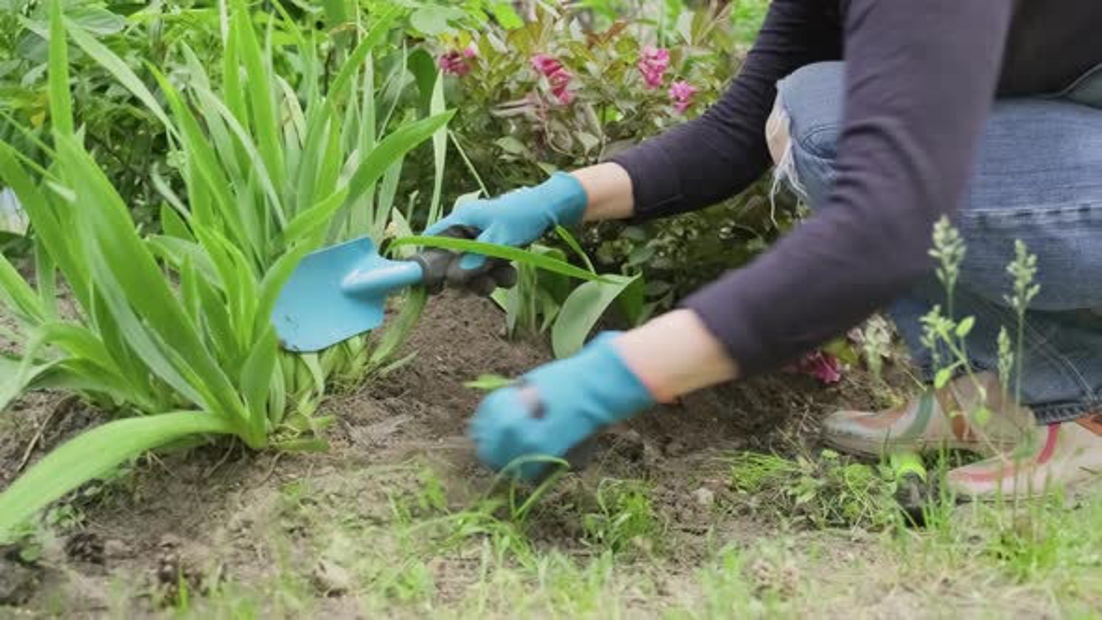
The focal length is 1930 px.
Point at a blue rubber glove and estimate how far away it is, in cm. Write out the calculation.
Position in the image: (557, 409)
Endpoints: (479, 450), (630, 370)
Size in the image = √((630 − 479)² + (450 − 370)²) = 171 px
True size ≈ 15.2 cm
Depth = focal length × true size / size in the image = 1930 × 15.2 / 171 = 171.6 cm
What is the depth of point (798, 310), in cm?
167.0
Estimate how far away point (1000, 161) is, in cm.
202.0
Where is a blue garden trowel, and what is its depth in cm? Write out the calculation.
Position in the image: (346, 292)
Endpoints: (275, 324), (451, 253)
Size in the image = √((451 − 275)² + (324 − 253)²) = 190 px
True size ≈ 20.3 cm
Depth = focal length × true size / size in the image = 1930 × 20.3 / 190 = 206.2 cm
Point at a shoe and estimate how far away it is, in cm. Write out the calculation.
Position in the image: (934, 422)
Endpoints: (824, 434), (1031, 413)
Size in the image = √((1031 − 824)² + (434 − 413)²) = 208 px
True size ≈ 23.9 cm
Depth = focal length × true size / size in the image = 1930 × 23.9 / 208 = 221.8 cm
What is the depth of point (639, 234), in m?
2.35
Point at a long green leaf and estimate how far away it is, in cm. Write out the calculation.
Position in the image: (141, 282)
Endpoints: (58, 137), (226, 413)
Size in the image = √((226 − 58)² + (413 − 137)²) = 323 px
True size ≈ 30.6 cm
Depth = focal length × true size / size in the image = 1930 × 30.6 / 323 = 182.8 cm
